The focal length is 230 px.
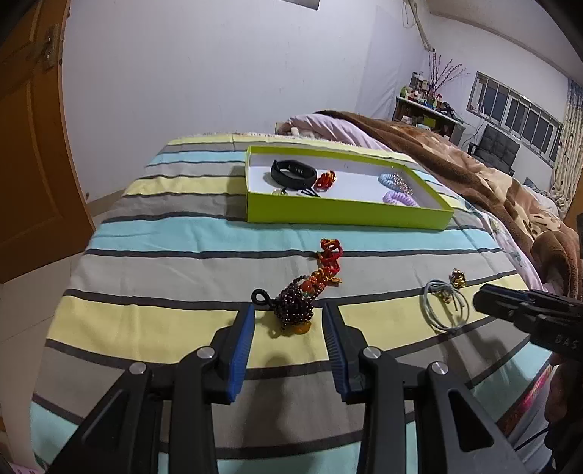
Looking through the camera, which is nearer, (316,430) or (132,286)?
(316,430)

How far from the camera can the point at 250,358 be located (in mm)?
130

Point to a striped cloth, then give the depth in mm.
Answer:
[200,260], 187 mm

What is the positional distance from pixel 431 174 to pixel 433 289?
1.939 feet

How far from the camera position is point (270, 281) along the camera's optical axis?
18.3 centimetres

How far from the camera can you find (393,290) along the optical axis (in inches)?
7.53

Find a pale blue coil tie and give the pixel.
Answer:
(390, 178)

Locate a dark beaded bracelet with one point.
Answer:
(296,309)

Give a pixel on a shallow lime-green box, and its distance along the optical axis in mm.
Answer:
(348,215), 244 mm

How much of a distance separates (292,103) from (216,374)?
1623 mm

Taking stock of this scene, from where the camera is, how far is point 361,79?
157.8cm

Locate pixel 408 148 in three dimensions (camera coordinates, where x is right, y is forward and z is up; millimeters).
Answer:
(402, 694, 309)

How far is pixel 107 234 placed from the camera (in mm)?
189

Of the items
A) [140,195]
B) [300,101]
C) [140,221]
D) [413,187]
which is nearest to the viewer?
[140,221]

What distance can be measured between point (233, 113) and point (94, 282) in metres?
1.313

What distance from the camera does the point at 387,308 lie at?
17.5 cm

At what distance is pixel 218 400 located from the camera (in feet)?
0.200

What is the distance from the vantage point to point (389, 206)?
24.3 cm

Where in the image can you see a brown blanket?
[480, 165]

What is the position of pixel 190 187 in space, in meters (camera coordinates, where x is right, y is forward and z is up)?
(-0.128, 0.273, 0.064)

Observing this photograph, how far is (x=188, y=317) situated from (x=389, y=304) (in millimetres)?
159

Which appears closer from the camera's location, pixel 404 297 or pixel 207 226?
pixel 404 297

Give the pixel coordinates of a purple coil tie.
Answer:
(399, 198)
